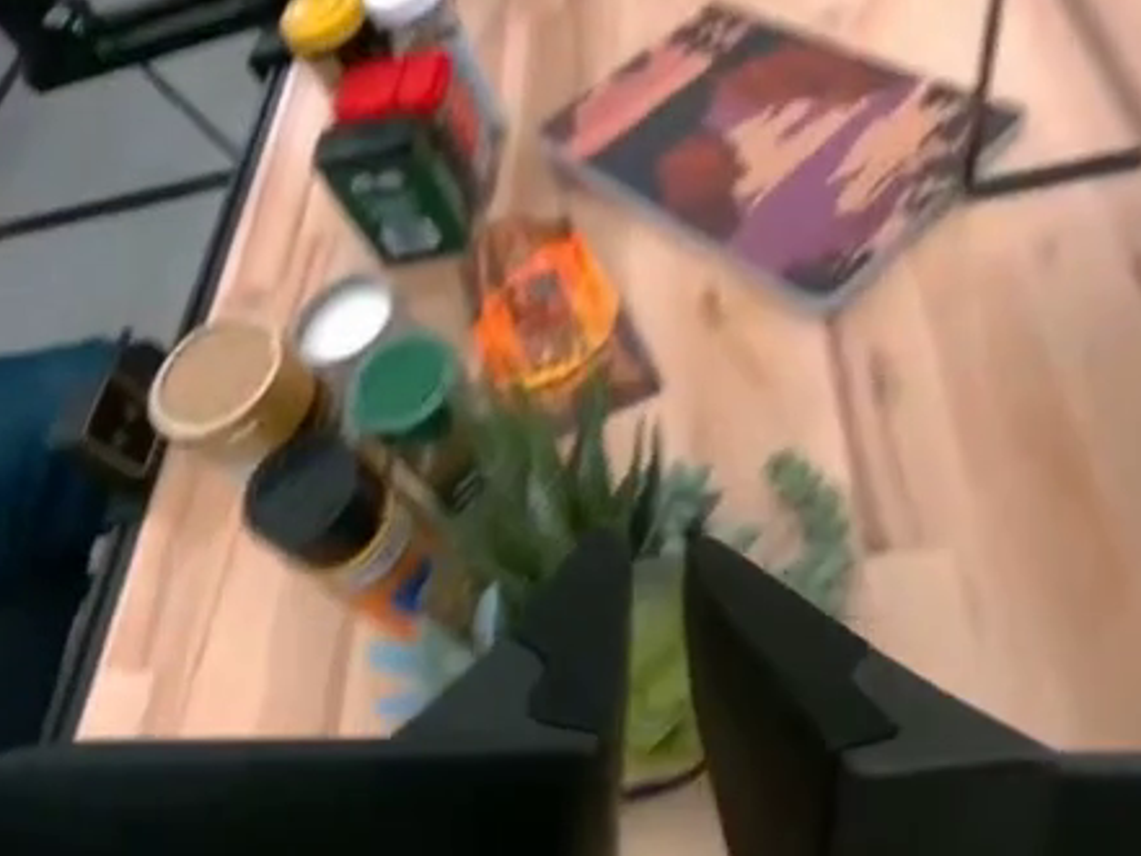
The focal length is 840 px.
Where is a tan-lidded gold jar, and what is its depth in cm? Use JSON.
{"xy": [241, 394], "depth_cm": 32.3}
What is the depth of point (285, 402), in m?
0.325
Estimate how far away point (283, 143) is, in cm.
59.5
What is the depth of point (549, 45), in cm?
56.4
